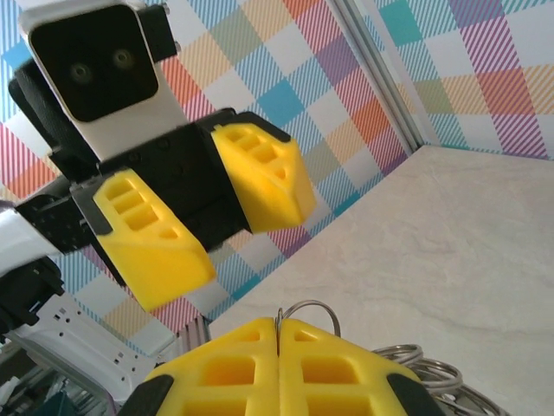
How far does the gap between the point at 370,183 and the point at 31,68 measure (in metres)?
0.84

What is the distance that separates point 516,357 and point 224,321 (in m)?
0.57

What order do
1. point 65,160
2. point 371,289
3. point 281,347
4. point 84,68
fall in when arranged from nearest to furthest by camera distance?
point 281,347 < point 84,68 < point 65,160 < point 371,289

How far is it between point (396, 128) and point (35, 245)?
2.768 ft

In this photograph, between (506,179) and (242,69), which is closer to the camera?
(506,179)

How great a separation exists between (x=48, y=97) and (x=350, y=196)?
0.80 metres

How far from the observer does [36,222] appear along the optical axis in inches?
10.55

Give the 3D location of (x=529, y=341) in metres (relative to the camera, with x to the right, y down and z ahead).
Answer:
(0.297, 0.153, 0.390)

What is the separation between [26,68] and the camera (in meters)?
0.19

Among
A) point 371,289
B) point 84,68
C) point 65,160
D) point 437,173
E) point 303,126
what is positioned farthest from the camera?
point 303,126

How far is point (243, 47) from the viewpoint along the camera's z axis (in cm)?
74.5

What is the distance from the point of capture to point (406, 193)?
0.75 metres

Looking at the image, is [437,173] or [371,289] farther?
[437,173]

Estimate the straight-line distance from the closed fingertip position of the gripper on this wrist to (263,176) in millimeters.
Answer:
64

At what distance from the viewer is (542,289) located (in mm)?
425

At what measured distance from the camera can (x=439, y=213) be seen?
641 mm

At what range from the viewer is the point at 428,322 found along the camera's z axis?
1.584ft

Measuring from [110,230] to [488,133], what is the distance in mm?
771

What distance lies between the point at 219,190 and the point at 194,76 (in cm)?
62.3

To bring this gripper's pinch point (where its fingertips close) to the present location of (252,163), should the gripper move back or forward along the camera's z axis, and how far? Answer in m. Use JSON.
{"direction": "forward", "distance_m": 0.047}

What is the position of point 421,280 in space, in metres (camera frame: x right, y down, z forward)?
(0.240, 0.115, 0.547)

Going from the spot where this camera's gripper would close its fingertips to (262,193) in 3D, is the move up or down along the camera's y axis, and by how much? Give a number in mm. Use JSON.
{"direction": "up", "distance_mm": 42}

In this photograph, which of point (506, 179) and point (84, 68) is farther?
point (506, 179)

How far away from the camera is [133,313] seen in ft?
2.71

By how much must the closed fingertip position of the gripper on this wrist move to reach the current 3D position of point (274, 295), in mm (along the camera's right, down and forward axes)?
(3, 157, 660)

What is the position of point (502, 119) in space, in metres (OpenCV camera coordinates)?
(0.431, -0.169, 0.632)

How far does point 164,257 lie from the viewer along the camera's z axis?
4.32 inches
